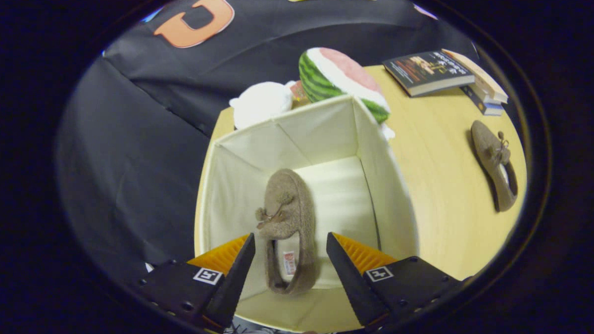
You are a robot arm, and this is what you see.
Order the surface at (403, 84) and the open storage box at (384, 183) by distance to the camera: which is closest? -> The open storage box at (384, 183).
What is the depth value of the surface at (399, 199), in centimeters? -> 10.3 centimeters.
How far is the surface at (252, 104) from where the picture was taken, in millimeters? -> 308 millimeters.
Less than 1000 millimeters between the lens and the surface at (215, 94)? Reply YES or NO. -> YES.
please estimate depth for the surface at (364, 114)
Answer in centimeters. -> 13.8 centimeters.
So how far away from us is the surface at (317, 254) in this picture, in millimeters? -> 207 millimeters.
